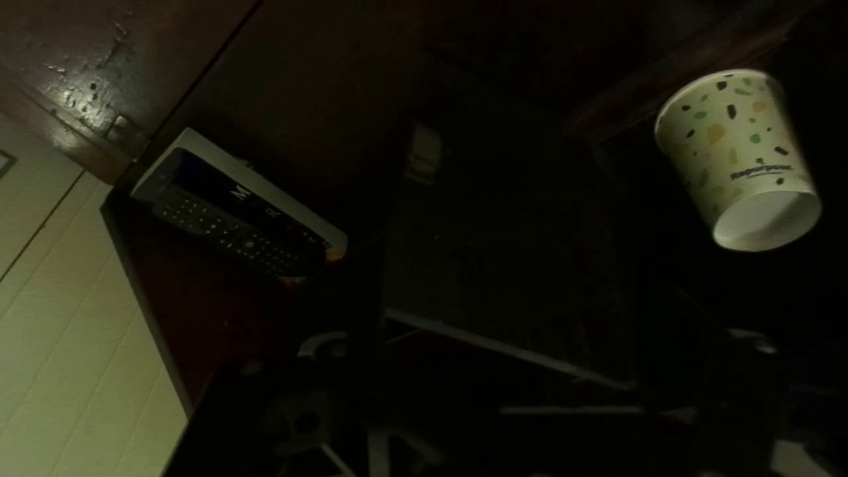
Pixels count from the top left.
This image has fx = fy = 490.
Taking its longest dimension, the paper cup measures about 0.133 m.
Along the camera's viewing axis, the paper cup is 0.332 m out.
